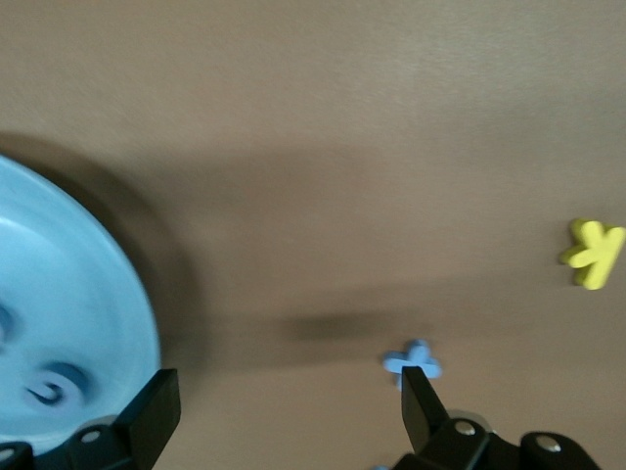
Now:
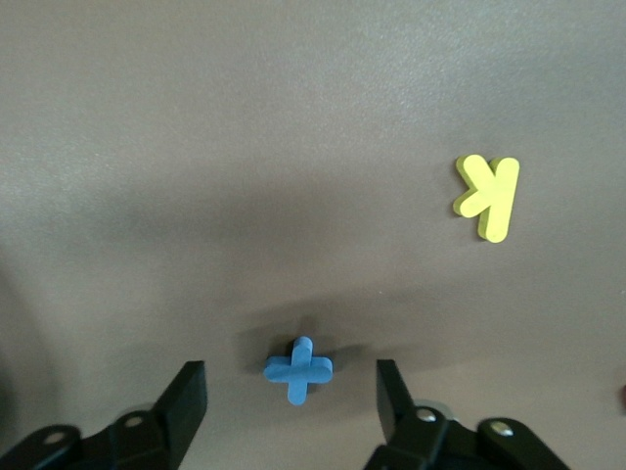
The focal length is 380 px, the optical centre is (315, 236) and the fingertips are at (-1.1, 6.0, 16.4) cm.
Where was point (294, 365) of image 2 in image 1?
[411, 361]
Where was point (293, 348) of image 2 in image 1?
[411, 347]
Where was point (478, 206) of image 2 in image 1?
[586, 260]
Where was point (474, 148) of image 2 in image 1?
[591, 214]
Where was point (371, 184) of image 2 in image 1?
[490, 225]
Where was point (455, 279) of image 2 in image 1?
[548, 312]
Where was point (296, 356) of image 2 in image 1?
[413, 355]
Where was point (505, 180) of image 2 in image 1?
[611, 244]
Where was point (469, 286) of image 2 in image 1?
[557, 319]
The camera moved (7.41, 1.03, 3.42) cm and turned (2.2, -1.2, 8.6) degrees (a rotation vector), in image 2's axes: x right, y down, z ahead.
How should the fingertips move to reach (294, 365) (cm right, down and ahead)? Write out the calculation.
Match in image 1: (411, 361)
Lens distortion: small
Corrected for the turn = (411, 361) rotated by (-2.2, 1.2, -8.6) degrees = (440, 361)
Parallax in x = 440 - 294 = 146 px
Pixels from centre = 440 - 315 = 125 px
Depth = (focal length * move right - pixels from centre * move ahead) / parallax = (380 * 7.41 - 125 * 3.42) / 146 = (2815.8 - 427.5) / 146 = 2388.3 / 146 = 16.4 cm
Right of the camera = (x - centre x) * depth / focal length = (294 - 315) * 16.4 / 380 = -0.9 cm
Down from the camera = (y - centre y) * depth / focal length = (365 - 236) * 16.4 / 380 = 5.6 cm
From the fingertips = (right, down, depth) - fingertips = (-0.9, 5.6, 16.4) - (-1.1, 6.0, 16.4) = (0.2, -0.4, 0.0) cm
Between the fingers? yes
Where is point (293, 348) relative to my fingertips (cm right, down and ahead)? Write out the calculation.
Match in image 1: (411, 347)
Lens distortion: small
Corrected for the turn = (411, 347) rotated by (-2.2, 1.2, -8.6) degrees = (438, 347)
Parallax in x = 438 - 293 = 145 px
Pixels from centre = 438 - 315 = 123 px
Depth = (focal length * move right - pixels from centre * move ahead) / parallax = (380 * 7.41 - 123 * 3.42) / 145 = (2815.8 - 420.66) / 145 = 2395.14 / 145 = 16.5 cm
Right of the camera = (x - centre x) * depth / focal length = (293 - 315) * 16.5 / 380 = -1.0 cm
Down from the camera = (y - centre y) * depth / focal length = (348 - 236) * 16.5 / 380 = 4.9 cm
From the fingertips = (right, down, depth) - fingertips = (-1.0, 4.9, 16.5) - (-1.1, 6.0, 16.4) = (0.1, -1.1, 0.1) cm
Between the fingers? maybe
